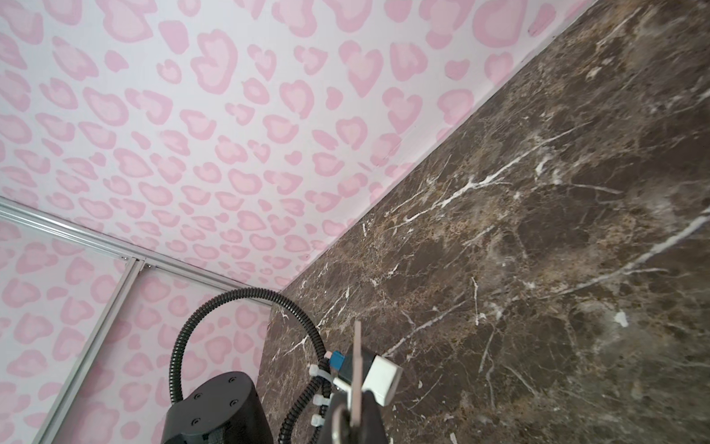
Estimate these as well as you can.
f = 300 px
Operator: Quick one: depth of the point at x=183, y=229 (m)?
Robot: It's about 0.783 meters away.
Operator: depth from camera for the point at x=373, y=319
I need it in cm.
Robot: It's 49.9 centimeters away.
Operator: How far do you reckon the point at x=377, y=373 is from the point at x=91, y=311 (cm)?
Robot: Estimated: 82.7 centimeters.
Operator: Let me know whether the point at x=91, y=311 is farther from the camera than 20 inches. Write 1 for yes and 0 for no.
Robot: 1
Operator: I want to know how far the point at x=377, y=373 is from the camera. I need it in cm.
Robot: 24.5 centimeters from the camera.
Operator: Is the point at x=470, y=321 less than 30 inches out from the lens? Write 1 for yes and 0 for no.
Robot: 1
